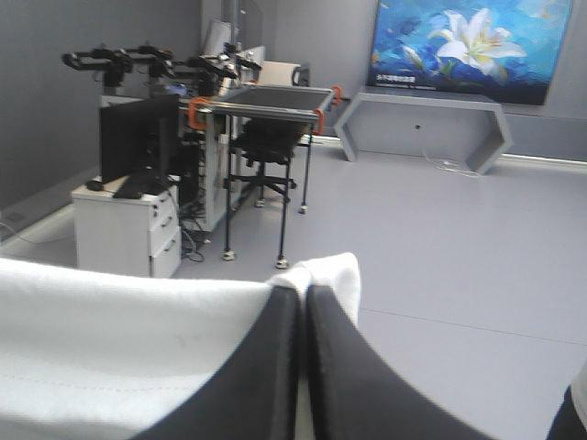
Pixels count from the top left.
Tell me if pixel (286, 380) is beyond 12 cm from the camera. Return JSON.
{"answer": false}

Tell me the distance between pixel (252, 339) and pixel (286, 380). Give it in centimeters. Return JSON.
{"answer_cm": 1.3}

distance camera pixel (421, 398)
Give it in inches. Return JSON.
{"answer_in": 2.8}

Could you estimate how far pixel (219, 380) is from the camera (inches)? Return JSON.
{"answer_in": 3.0}

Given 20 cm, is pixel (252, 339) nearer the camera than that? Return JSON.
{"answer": true}

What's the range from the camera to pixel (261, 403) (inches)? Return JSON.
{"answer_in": 2.7}

